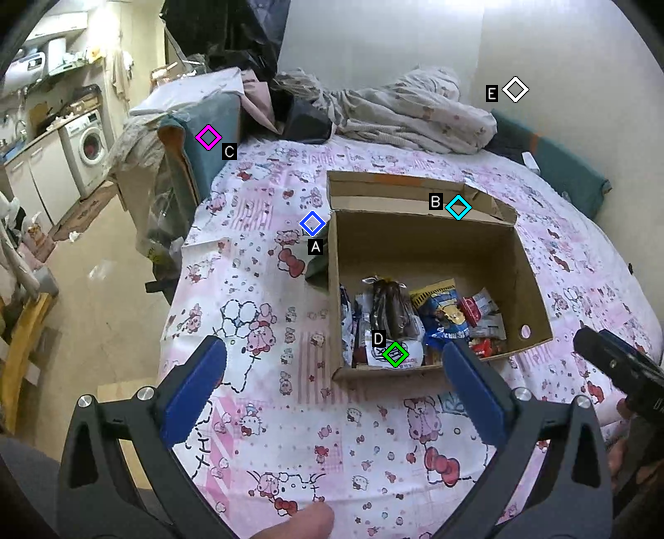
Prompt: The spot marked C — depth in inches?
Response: roughly 18.6 inches

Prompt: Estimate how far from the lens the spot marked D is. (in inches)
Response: roughly 10.9 inches

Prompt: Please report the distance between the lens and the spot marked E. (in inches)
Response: roughly 40.4 inches

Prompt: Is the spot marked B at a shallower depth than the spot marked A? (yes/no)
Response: yes

